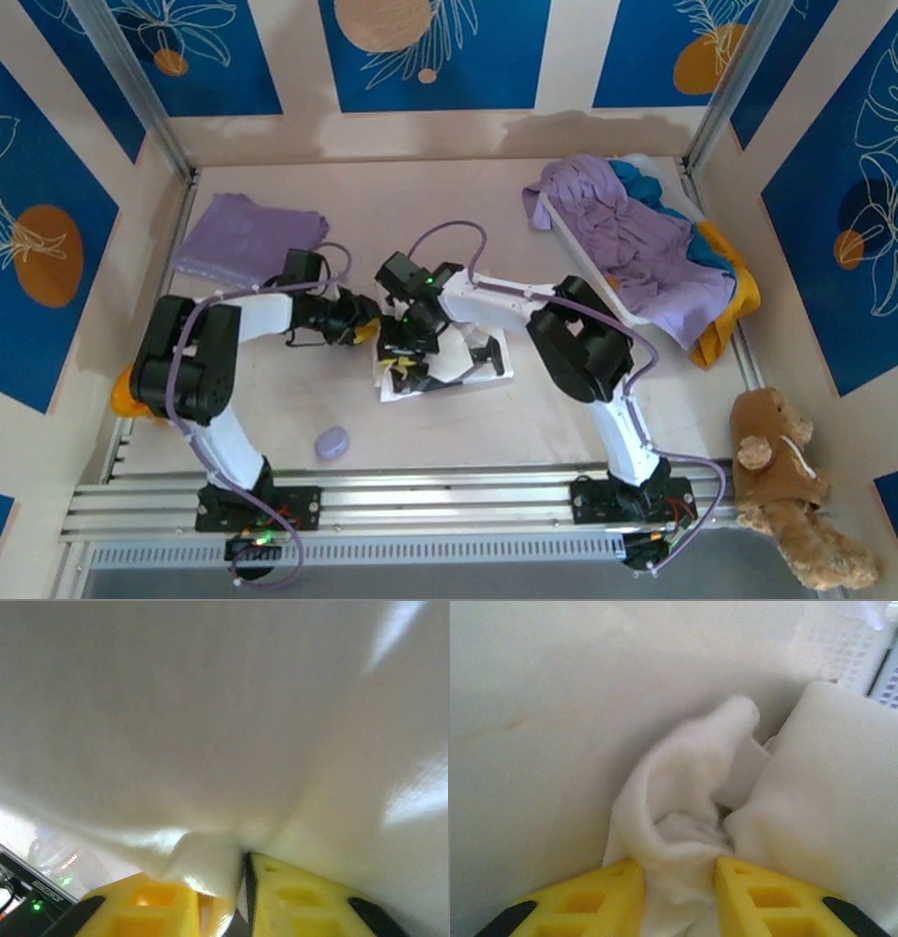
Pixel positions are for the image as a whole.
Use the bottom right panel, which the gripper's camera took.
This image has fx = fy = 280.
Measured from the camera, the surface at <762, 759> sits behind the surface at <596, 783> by four centimetres.
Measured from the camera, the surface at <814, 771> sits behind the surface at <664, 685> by two centimetres.
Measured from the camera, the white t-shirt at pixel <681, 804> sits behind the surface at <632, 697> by two centimetres.
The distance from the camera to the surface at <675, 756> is eight centimetres.
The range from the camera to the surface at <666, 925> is nine centimetres.
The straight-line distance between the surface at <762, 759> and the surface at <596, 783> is six centimetres.
